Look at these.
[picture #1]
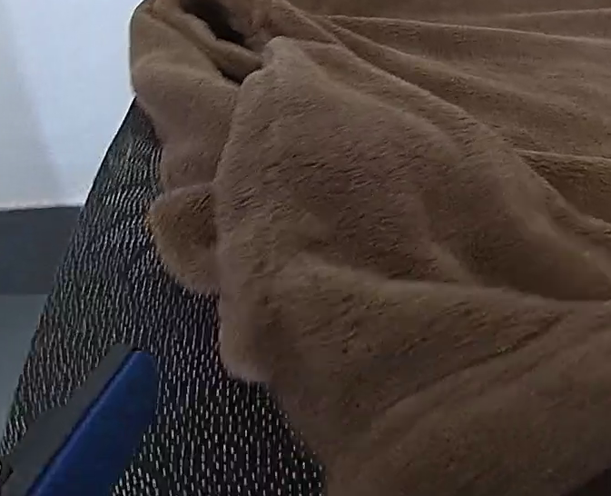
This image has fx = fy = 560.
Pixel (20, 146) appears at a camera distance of 34 inches.
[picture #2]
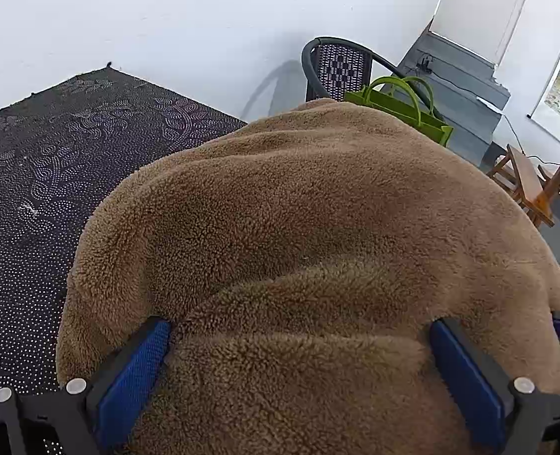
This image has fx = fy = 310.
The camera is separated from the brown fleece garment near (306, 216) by 4 inches.
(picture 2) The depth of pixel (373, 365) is 3 inches.
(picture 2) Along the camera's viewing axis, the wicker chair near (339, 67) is 41 inches out.
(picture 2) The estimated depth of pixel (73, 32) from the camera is 13 inches.
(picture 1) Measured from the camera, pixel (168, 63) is 10 inches away.
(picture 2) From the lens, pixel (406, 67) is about 97 inches away.
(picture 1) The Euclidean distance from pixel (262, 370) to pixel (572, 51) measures 11 inches.
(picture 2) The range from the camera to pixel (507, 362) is 3 inches.
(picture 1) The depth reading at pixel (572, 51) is 11 inches.
